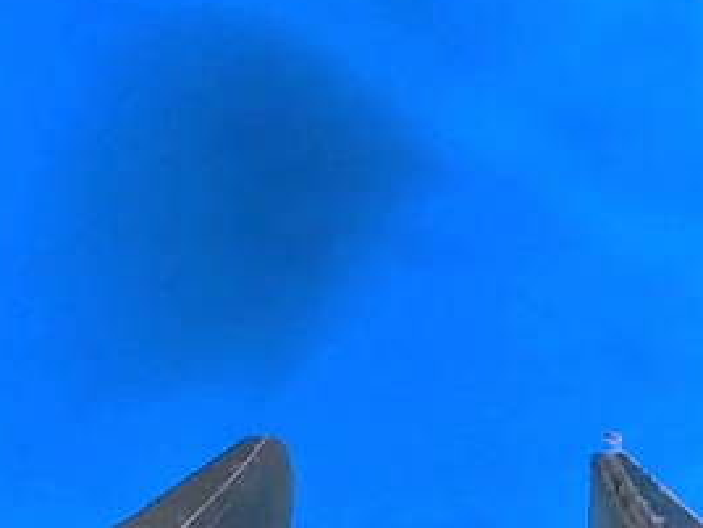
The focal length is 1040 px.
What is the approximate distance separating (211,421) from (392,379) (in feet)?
0.136

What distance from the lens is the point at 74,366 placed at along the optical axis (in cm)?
21.7

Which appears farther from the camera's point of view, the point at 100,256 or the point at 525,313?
the point at 525,313

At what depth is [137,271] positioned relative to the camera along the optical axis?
0.217 m

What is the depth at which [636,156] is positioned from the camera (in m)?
0.243

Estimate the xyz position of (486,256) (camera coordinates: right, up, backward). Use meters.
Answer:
(0.031, 0.002, -0.237)

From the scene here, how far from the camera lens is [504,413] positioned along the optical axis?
0.246m

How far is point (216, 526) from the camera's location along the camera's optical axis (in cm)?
11.2

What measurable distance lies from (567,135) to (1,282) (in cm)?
12.5

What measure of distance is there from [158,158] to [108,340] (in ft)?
0.126

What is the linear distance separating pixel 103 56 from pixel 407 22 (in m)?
0.062

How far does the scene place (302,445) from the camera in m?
0.233

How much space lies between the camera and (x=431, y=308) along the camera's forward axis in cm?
23.6

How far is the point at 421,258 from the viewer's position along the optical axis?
0.233m

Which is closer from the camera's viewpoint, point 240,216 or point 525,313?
point 240,216

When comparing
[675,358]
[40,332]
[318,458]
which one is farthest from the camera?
[675,358]

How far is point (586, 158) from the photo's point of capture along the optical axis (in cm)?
24.0

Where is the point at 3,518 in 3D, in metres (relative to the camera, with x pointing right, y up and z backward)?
(-0.071, -0.053, -0.218)

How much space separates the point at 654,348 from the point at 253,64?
4.74 inches

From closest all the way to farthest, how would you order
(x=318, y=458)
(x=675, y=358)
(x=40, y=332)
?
(x=40, y=332)
(x=318, y=458)
(x=675, y=358)

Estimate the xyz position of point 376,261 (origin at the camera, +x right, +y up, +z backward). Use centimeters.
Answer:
(0.6, 0.0, -23.0)

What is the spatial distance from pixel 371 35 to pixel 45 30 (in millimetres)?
63
